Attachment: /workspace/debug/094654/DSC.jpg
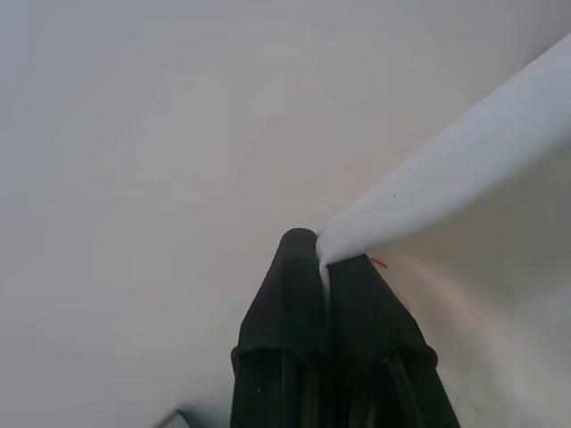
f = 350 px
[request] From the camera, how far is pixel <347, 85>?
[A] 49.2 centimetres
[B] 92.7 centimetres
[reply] A
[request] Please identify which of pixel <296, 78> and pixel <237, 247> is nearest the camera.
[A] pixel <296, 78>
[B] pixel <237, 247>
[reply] A
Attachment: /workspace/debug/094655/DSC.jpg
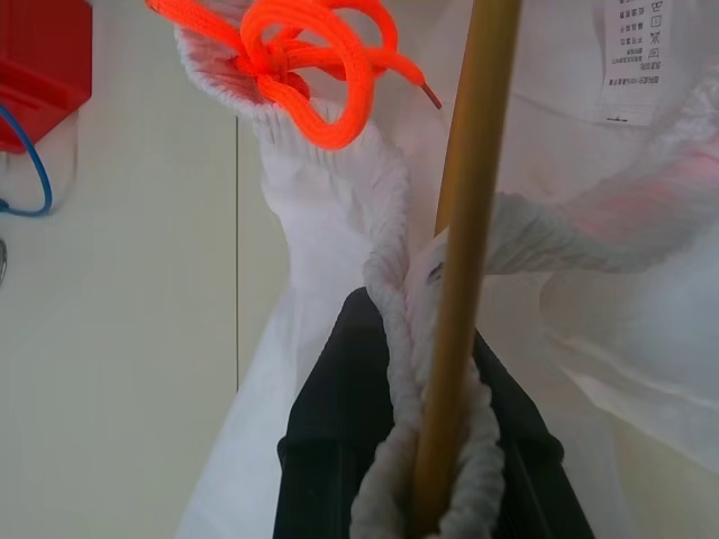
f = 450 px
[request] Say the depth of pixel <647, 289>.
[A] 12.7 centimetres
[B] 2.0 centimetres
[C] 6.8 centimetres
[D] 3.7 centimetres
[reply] A
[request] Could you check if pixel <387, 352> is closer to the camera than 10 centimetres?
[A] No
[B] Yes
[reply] B
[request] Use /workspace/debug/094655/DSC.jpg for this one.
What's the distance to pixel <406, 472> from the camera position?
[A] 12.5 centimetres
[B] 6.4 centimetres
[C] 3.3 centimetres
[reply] B
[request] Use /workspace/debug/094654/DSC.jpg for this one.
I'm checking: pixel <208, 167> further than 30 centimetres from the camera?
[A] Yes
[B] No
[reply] A
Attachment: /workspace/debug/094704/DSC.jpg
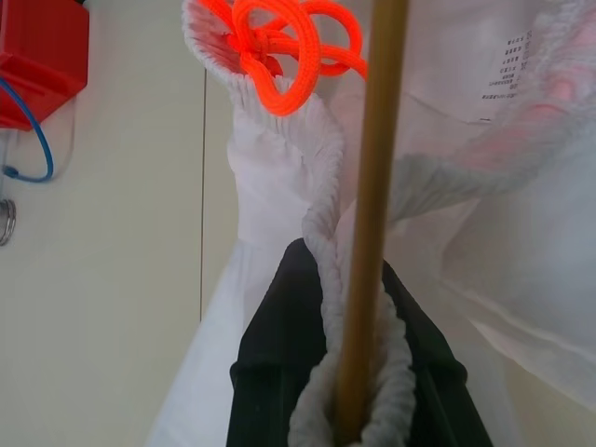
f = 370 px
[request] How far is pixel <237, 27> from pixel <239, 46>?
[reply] 0.5 centimetres
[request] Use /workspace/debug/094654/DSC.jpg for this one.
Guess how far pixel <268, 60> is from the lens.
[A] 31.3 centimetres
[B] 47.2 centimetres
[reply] B
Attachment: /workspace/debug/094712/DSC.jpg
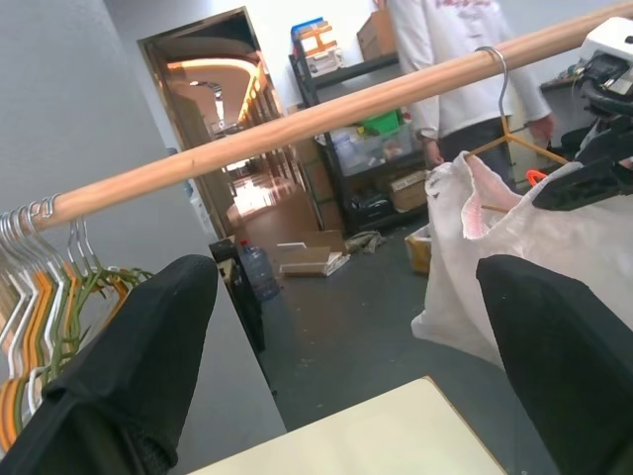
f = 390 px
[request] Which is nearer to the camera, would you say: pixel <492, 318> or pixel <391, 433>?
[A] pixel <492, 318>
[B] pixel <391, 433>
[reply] A
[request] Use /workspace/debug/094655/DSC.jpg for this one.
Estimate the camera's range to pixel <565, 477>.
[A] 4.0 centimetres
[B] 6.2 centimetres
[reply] B
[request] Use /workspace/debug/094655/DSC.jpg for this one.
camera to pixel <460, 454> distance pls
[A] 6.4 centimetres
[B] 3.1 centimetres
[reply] A
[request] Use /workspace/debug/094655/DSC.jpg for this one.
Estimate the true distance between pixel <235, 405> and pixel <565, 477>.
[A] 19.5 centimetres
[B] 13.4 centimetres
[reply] A
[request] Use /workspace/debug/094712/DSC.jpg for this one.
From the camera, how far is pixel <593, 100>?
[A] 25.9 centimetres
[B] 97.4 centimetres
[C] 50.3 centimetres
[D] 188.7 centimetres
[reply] A
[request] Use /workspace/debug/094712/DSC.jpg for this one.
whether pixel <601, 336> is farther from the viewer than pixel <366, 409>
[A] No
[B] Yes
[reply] A
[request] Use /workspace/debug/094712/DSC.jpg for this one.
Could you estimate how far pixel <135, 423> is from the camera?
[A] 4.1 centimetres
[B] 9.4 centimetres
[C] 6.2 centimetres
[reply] C
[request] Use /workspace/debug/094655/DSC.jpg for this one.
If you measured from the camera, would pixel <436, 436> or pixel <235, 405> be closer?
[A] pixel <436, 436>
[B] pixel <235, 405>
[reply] A
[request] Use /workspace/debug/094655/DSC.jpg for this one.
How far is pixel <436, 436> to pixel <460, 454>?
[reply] 0.4 centimetres
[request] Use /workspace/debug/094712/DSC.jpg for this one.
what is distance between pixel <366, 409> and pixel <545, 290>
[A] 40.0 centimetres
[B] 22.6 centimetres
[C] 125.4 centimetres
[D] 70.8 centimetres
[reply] A
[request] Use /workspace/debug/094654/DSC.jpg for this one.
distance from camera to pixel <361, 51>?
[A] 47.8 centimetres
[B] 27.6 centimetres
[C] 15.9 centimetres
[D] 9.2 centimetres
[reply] A
